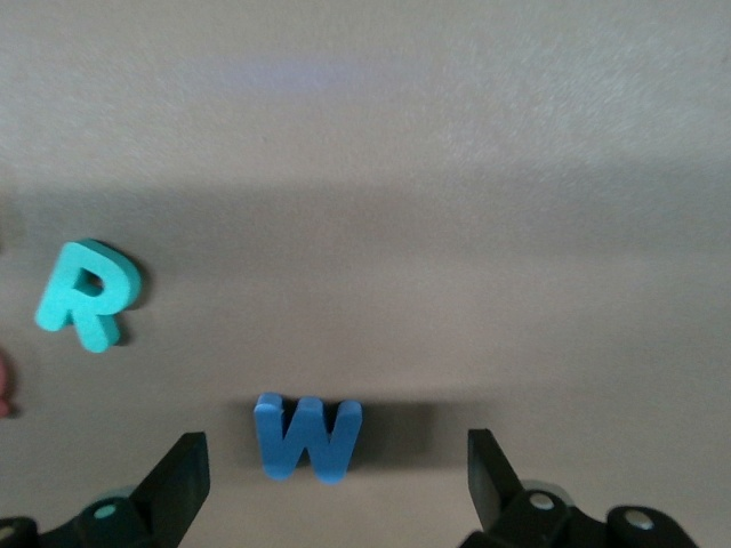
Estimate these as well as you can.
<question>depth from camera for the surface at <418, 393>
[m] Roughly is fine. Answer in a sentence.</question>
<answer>The depth of the surface at <418, 393> is 0.16 m.</answer>
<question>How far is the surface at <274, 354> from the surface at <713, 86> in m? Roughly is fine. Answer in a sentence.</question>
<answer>The surface at <274, 354> and the surface at <713, 86> are 0.17 m apart.</answer>
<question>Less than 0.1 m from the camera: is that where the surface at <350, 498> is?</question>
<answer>no</answer>
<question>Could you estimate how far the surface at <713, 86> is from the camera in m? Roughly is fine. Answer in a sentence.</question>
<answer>The range from the camera to the surface at <713, 86> is 0.14 m.</answer>
